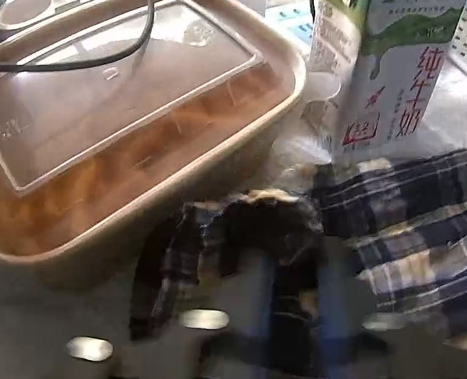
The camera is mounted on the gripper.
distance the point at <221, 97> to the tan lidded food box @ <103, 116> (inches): 2
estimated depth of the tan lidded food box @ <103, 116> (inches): 5
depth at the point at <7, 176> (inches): 5
